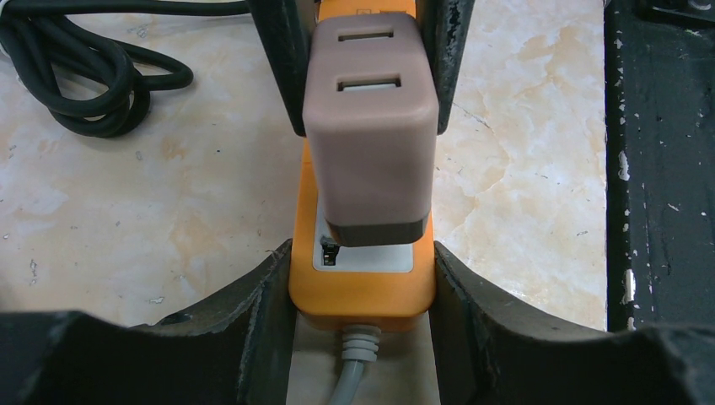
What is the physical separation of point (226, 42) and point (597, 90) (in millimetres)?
216

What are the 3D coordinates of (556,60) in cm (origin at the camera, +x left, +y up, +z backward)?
(-11.6, 8.6, -21.8)

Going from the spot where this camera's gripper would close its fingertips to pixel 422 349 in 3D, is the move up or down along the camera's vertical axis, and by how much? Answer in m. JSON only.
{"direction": "down", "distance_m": 0.038}

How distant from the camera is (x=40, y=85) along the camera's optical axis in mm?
156

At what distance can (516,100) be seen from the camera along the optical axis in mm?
201

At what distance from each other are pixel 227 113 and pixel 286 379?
131mm

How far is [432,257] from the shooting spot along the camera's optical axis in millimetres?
122

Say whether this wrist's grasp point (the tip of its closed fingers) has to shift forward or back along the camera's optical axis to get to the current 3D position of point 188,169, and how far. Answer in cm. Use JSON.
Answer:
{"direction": "forward", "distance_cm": 2.0}

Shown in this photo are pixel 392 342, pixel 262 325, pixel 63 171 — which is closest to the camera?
pixel 262 325

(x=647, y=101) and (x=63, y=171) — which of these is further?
(x=647, y=101)

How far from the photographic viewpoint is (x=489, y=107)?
19.8cm

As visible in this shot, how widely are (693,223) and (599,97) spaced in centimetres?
8.1

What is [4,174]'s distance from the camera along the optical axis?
0.532 feet

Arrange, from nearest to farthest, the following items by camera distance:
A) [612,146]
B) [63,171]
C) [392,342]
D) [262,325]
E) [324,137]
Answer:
[324,137] → [262,325] → [392,342] → [63,171] → [612,146]

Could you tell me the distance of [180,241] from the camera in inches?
6.04

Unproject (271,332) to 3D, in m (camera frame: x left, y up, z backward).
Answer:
(0.025, -0.035, -0.098)

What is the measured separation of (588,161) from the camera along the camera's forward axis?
0.186 metres

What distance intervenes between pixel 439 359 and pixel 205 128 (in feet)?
0.488

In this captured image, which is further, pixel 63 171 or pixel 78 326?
pixel 63 171

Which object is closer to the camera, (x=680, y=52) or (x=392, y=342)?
(x=392, y=342)

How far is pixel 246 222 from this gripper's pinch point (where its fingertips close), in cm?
5.3

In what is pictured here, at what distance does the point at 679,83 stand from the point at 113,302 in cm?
31.1

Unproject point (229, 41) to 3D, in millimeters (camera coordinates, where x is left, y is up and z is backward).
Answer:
(77, 92, -208)

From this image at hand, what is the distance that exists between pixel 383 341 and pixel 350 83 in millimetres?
104

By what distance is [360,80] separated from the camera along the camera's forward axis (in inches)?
2.80

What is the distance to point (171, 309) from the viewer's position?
0.463 feet

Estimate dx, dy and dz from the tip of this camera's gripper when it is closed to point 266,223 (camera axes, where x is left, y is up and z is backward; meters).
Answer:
(0.042, 0.010, -0.011)
